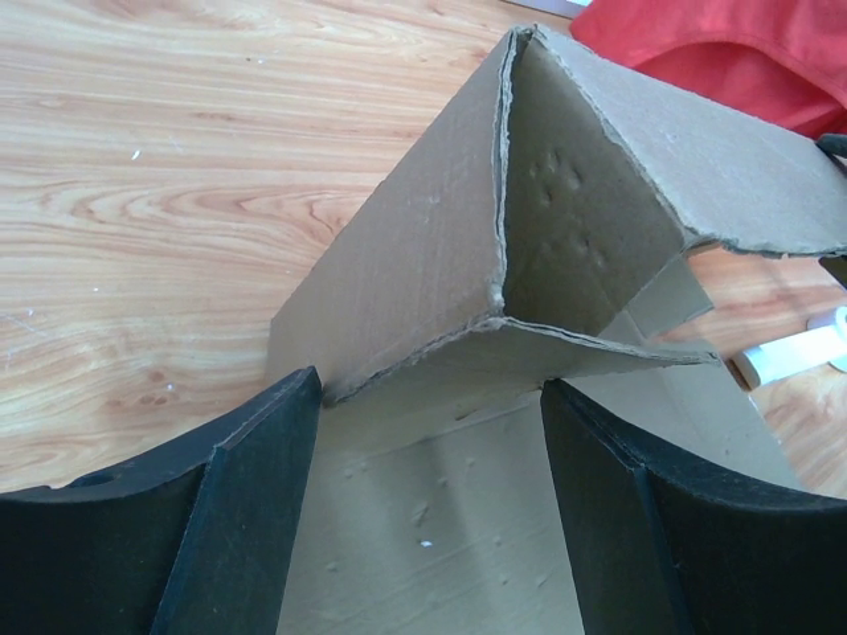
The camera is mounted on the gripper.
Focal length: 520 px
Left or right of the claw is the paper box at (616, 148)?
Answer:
For the paper box at (616, 148), it's right.
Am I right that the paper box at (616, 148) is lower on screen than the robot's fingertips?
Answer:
No.
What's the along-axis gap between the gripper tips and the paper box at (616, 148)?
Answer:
Close to 0.9 centimeters.
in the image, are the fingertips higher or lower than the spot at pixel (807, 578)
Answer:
The fingertips are higher in the image.
